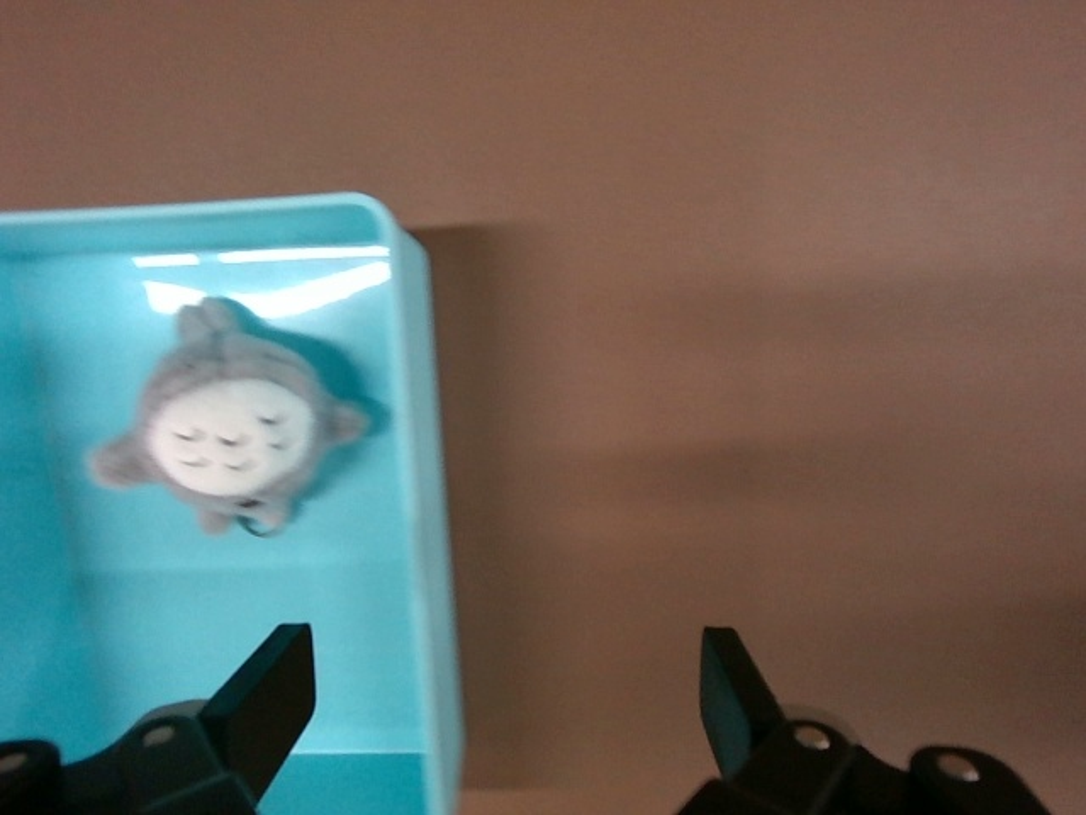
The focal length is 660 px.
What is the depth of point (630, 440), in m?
0.354
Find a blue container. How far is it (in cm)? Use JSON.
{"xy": [129, 610], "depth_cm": 38.3}
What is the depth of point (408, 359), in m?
0.256
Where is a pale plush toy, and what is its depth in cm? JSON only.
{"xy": [240, 423], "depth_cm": 28.9}
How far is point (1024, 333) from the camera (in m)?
0.336
